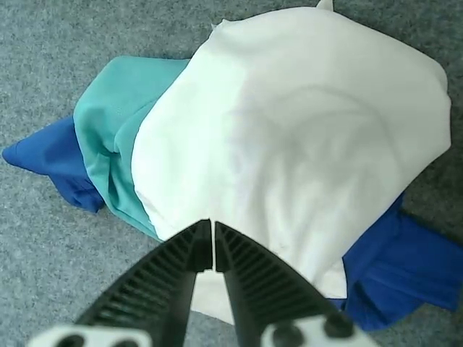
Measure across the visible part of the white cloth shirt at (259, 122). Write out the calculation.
True span ≈ 16.0 cm
Opposite edges: (184, 71), (385, 209)
Span in the image = sqrt((385 - 184)^2 + (209 - 71)^2) = 244 px
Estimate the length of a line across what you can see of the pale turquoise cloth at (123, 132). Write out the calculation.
True span ≈ 11.7 cm
Opposite edges: (110, 210), (136, 57)
Span in the image = sqrt((136 - 110)^2 + (210 - 57)^2) = 155 px
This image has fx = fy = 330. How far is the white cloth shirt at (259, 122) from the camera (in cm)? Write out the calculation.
Distance from the camera = focal length * true span / span in the image = 330 * 16.0 / 244 = 21.6 cm
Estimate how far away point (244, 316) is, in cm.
8.3
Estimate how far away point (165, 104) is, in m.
0.213
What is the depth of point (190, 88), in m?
0.208
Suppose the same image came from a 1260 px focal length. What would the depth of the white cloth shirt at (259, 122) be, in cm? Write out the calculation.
Distance from the camera = focal length * true span / span in the image = 1260 * 16.0 / 244 = 82.6 cm
